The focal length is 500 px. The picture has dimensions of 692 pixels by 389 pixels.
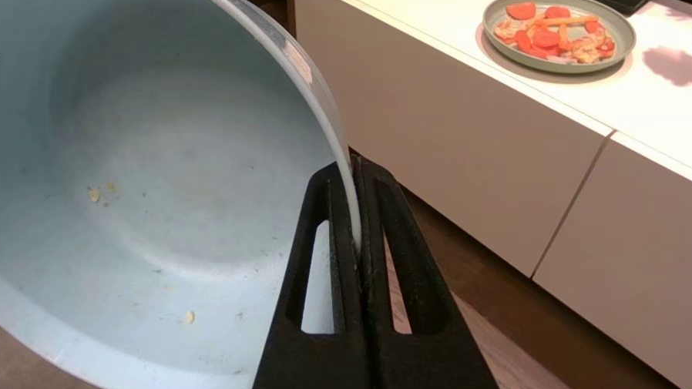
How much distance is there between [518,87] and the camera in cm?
65.4

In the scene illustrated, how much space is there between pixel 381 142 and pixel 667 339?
1.734 feet

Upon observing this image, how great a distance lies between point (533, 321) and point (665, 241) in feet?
1.09

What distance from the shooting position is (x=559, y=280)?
2.537 feet

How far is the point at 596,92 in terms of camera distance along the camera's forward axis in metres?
0.65

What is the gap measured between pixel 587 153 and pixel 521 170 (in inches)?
4.06

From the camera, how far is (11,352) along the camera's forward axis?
81.3 centimetres

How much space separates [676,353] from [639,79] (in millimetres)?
366

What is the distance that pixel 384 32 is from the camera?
77.7 cm

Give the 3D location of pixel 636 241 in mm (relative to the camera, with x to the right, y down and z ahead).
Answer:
(358, 58, 638)

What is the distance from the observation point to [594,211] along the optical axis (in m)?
0.66

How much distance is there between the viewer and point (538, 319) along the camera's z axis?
894 mm

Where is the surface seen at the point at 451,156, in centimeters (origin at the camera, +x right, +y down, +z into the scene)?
(16.8, -6.0, 80.8)

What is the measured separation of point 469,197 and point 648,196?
275 mm

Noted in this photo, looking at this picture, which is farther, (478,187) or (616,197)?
(478,187)

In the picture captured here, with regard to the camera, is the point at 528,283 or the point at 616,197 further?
the point at 528,283

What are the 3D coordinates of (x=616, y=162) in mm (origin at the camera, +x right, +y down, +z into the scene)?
(316, -38, 602)

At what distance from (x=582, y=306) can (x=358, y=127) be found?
1.600 ft

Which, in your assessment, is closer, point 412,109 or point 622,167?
point 622,167

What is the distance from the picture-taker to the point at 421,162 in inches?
34.43

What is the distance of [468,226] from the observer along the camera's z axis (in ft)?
2.85
